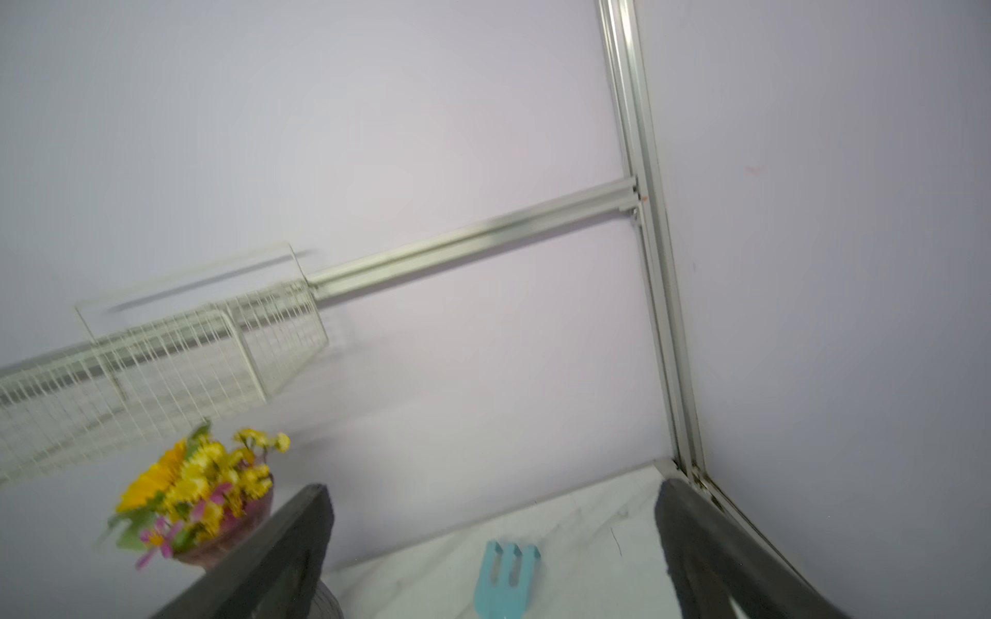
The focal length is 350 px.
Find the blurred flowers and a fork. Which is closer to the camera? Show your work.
Blurred flowers: at (198, 493), depth: about 31.7 cm
Fork: at (506, 582), depth: about 39.9 cm
Compare the depths: 31.7 < 39.9
Closer to the camera: blurred flowers
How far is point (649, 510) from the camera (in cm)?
46.6
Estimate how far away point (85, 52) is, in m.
0.38
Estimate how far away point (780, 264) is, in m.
0.31
